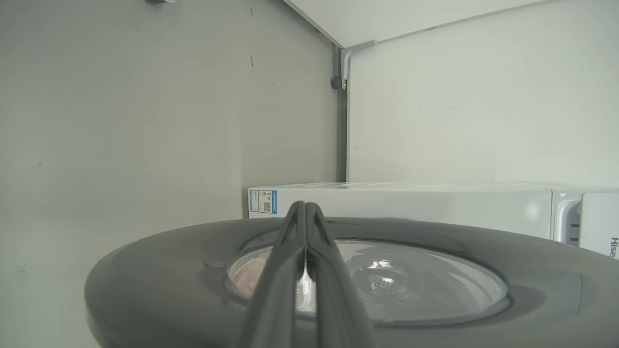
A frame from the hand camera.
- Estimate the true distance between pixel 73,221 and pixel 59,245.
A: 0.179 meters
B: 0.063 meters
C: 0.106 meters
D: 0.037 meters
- D
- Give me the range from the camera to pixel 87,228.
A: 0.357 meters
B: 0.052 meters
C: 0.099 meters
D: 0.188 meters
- A
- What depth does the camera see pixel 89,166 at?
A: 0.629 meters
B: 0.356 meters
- B
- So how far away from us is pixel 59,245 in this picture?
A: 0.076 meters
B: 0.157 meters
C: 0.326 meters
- C
